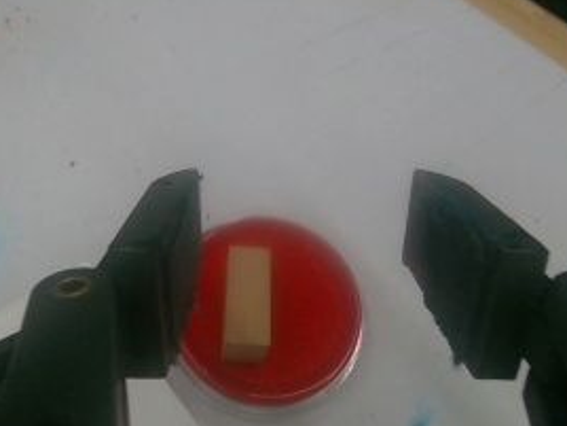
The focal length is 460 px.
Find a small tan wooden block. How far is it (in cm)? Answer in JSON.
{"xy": [246, 306], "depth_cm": 15.6}
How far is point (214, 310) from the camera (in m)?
0.176
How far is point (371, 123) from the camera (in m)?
0.268
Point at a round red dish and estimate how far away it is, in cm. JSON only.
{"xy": [307, 310], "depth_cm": 18.1}
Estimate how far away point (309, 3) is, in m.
0.330
